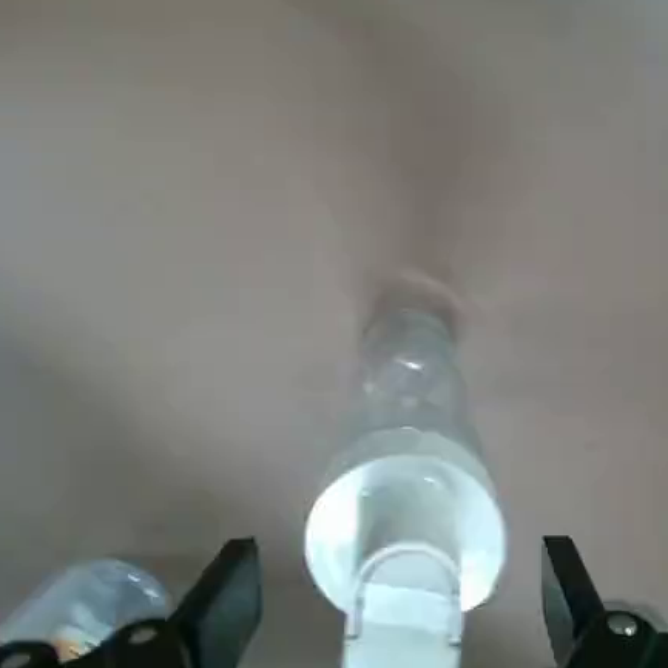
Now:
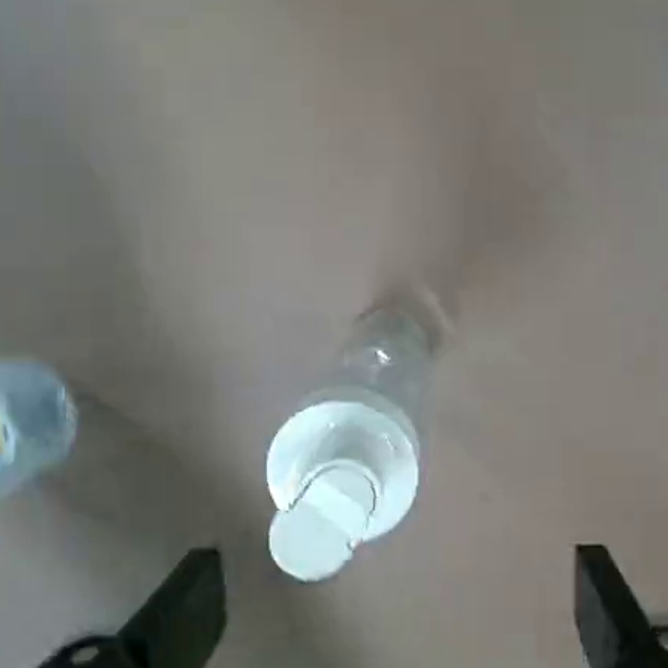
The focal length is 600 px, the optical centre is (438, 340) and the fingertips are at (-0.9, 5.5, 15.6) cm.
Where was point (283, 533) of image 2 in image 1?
out of view
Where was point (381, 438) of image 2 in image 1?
[426, 483]
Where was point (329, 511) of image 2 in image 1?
[405, 618]
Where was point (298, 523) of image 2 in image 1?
[376, 651]
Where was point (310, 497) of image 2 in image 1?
[375, 612]
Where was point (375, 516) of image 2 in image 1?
[464, 589]
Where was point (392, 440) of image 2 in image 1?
[441, 479]
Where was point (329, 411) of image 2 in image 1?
[355, 479]
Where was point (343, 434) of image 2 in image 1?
[379, 499]
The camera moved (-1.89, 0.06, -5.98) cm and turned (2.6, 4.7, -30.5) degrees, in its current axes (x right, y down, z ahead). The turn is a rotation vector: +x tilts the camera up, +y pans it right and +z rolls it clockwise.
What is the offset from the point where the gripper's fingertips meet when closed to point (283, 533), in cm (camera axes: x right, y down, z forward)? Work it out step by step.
In image 1: out of view, so can't triangulate
Estimated depth ~ 20.3 cm
Right of the camera = (x - centre x) * depth / focal length = (283 - 438) * 20.3 / 600 = -5.2 cm
Down from the camera = (y - centre y) * depth / focal length = (533 - 340) * 20.3 / 600 = 6.5 cm
From the fingertips = (right, down, depth) - fingertips = (-5.2, 6.5, 20.3) - (-0.9, 5.5, 15.6) = (-4.3, 1.0, 4.7) cm
Is that point where the fingertips would close? no
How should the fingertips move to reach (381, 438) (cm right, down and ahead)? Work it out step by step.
In image 1: (426, 483)
Lens distortion: small
With the camera's turn undone = (426, 483) rotated by (-2.6, -4.7, 30.5) degrees = (299, 473)
Disparity in x = 299 - 381 = -82 px
Pixels from centre = 299 - 438 = -139 px
Depth = (focal length * move right - pixels from centre * move ahead) / disparity = (600 * (-1.89) - (-139) * (-5.98)) / (-82) = (-1134 - 831.22) / (-82) = -1965.22 / (-82) = 24.0 cm
Right of the camera = (x - centre x) * depth / focal length = (381 - 438) * 24.0 / 600 = -2.3 cm
Down from the camera = (y - centre y) * depth / focal length = (438 - 340) * 24.0 / 600 = 3.9 cm
From the fingertips = (right, down, depth) - fingertips = (-2.3, 3.9, 24.0) - (-0.9, 5.5, 15.6) = (-1.4, -1.6, 8.4) cm
Is that point where the fingertips would close? no
